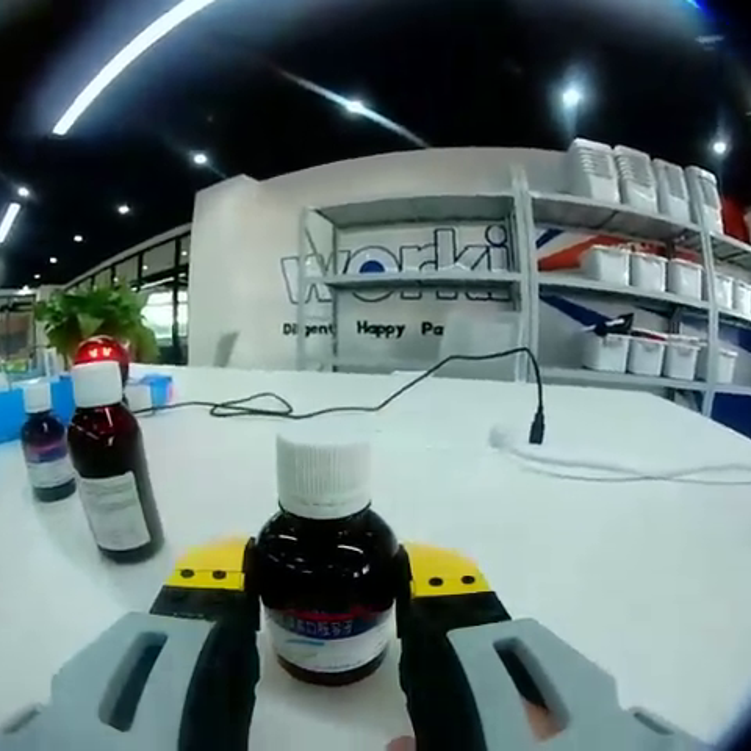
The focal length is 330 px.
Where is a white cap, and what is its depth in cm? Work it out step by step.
Location: (324, 470)
Opposite edges: (277, 474), (370, 474)
Apparent size = 370 - 277 = 93 px
Physical size ≈ 2.5 cm
Depth = focal length * physical size / apparent size = 330 * 2.5 / 93 = 8.9 cm
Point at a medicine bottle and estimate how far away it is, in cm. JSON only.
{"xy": [326, 582], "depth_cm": 7.8}
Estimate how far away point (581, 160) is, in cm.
129.2
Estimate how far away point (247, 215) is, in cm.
285.8
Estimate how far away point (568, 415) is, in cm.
47.5
